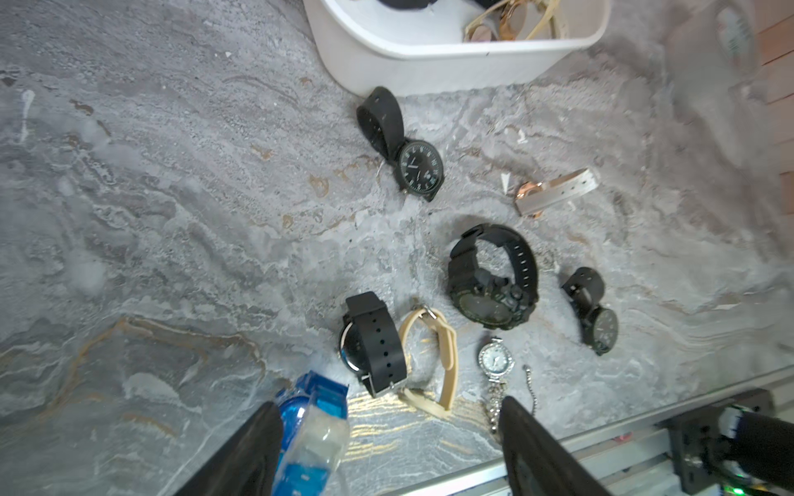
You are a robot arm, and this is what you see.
Operator: What distance along the pointing axis separates the jaws from the beige-strapped watch @ (434,319)? (in cm)
Robot: 9.5
Operator: Is the black-strapped watch @ (497,304) found on the right side of the jaws from the camera's view?
Robot: Yes.
Operator: Is the beige-strapped watch @ (434,319) positioned to the left or right of the gripper in this frame?
Robot: right
Operator: I want to know the distance between the gripper fingertips and the chunky black watch @ (370,346). (in cm)
Robot: 5.7
